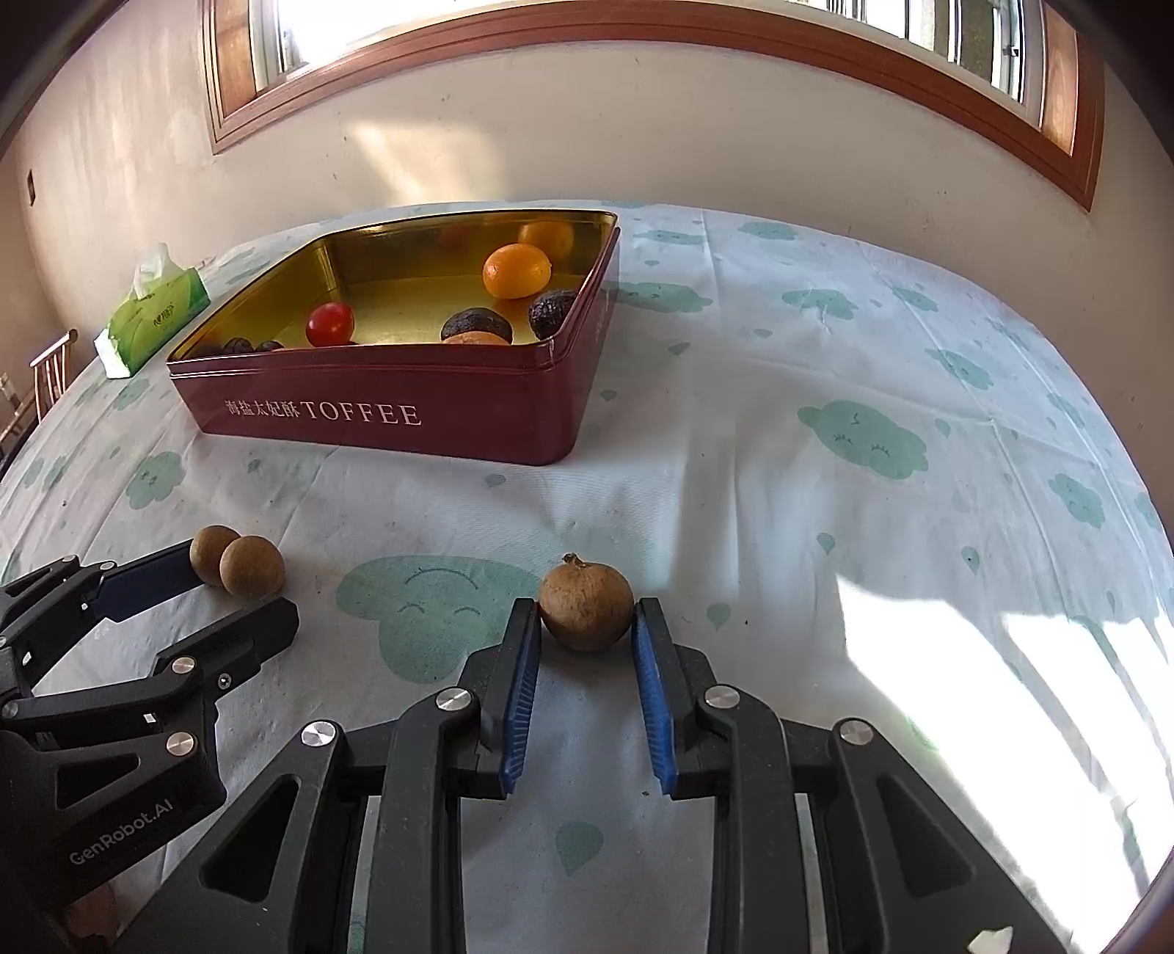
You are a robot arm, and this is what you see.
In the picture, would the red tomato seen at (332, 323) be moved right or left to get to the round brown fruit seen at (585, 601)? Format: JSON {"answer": "right"}
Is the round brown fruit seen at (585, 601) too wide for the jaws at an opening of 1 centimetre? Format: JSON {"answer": true}
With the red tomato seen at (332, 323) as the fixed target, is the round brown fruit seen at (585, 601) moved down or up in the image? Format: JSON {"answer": "up"}
